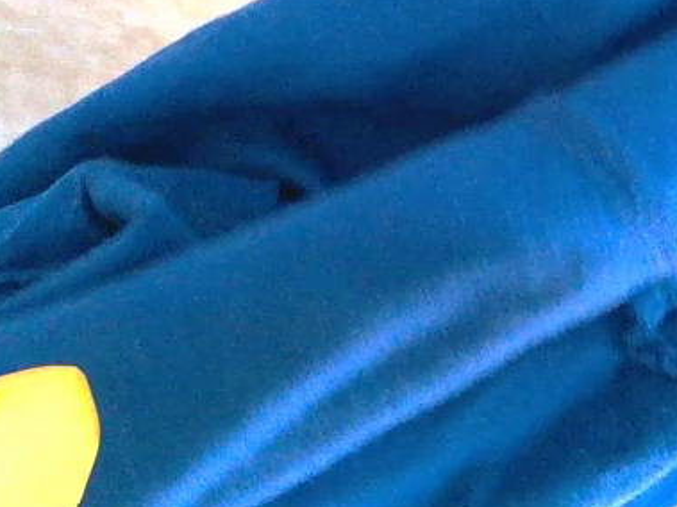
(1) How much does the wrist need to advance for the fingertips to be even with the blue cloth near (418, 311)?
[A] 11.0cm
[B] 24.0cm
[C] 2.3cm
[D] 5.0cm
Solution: C
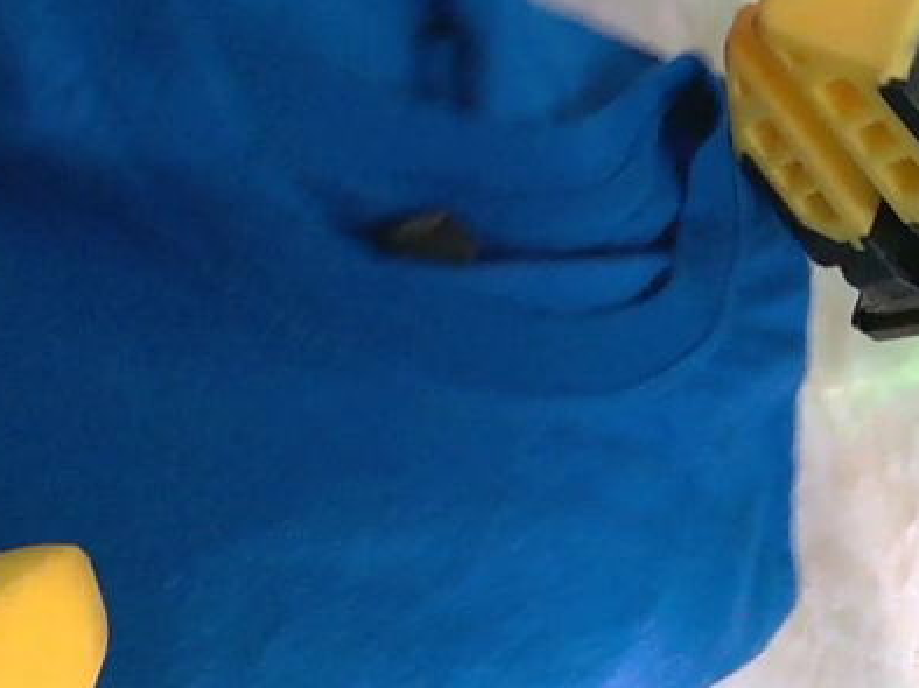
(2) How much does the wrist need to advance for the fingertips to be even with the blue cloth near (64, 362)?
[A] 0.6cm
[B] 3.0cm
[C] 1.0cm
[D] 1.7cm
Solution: B
